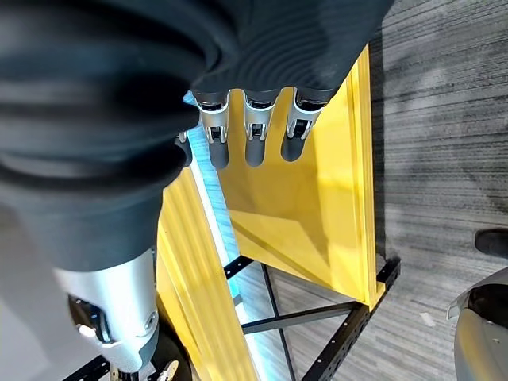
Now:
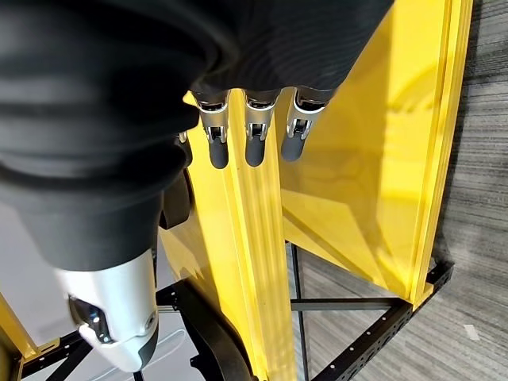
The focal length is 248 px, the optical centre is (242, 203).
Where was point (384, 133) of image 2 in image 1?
[316, 157]
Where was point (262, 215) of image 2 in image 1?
[198, 267]
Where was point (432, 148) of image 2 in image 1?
[355, 168]
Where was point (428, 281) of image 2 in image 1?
[379, 280]
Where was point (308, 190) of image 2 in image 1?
[263, 211]
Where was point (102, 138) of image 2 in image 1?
on the gripper
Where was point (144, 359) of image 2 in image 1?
on the gripper
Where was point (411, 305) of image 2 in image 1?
[367, 306]
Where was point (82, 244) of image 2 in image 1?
on the gripper
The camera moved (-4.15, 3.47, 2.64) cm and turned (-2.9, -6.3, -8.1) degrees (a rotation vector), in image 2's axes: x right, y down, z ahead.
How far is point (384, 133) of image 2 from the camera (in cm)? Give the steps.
In image 1: (316, 157)
Lens distortion: small
Without the rotation = (316, 157) rotated by (2.9, 6.3, 8.1) degrees = (355, 155)
Disparity in x = 355 - 384 = -29 px
Pixels from centre = 355 - 242 = 113 px
Depth = (focal length · move right - pixels from centre · move ahead) / disparity = (248 · (-4.15) - 113 · 2.64) / (-29) = (-1029.2 - 298.32) / (-29) = -1327.52 / (-29) = 45.8 cm
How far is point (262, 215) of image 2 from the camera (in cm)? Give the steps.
In image 1: (198, 267)
Lens distortion: small
Without the rotation = (198, 267) rotated by (2.9, 6.3, 8.1) degrees = (219, 248)
Disparity in x = 219 - 262 = -43 px
Pixels from centre = 219 - 242 = -23 px
Depth = (focal length · move right - pixels from centre · move ahead) / disparity = (248 · (-4.15) - (-23) · 2.64) / (-43) = (-1029.2 - (-60.72)) / (-43) = -968.48 / (-43) = 22.5 cm
